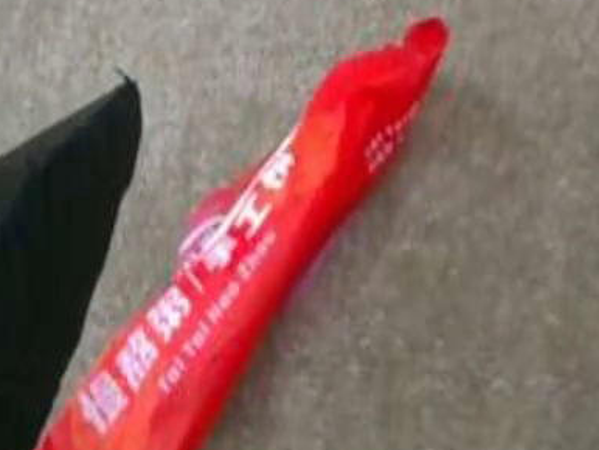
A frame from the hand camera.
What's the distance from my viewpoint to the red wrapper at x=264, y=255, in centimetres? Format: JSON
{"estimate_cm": 30}
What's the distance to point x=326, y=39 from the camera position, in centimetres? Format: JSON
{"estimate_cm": 39}
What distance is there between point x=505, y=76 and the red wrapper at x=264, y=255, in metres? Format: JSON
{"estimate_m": 0.13}
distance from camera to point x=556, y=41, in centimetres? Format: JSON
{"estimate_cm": 33}
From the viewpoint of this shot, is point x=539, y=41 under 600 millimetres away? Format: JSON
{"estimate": true}
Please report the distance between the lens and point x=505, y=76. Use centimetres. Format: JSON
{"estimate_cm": 33}
